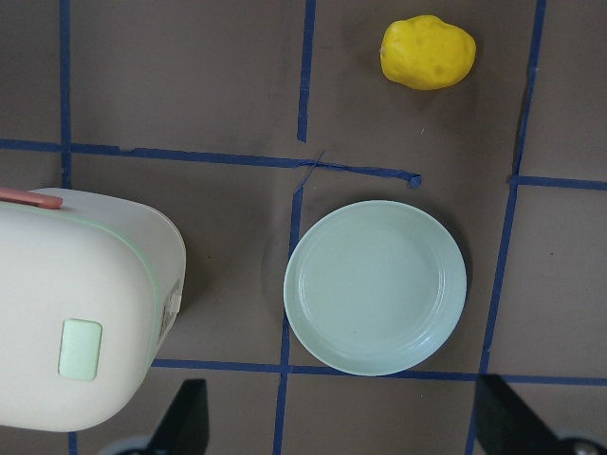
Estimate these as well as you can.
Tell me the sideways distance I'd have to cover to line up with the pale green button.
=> 0.169 meters left
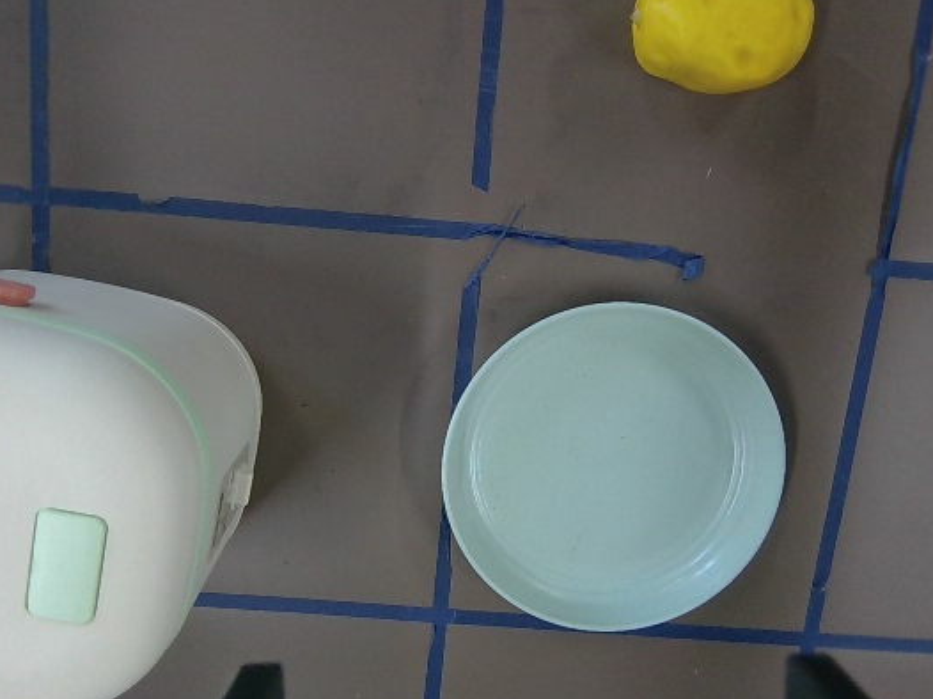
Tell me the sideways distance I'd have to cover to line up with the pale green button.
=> 0.163 meters left
